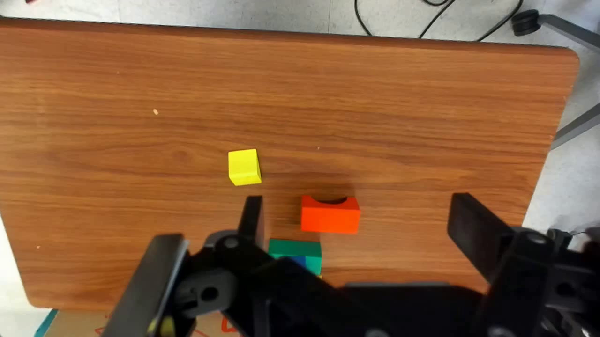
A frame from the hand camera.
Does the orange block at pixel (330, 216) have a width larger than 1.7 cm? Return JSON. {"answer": true}
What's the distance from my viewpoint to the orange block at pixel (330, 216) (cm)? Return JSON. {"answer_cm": 34.5}
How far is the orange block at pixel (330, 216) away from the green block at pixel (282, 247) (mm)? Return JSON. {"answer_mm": 73}
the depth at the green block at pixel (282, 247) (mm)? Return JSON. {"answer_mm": 381}
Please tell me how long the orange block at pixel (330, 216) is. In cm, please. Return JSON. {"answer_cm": 5.8}
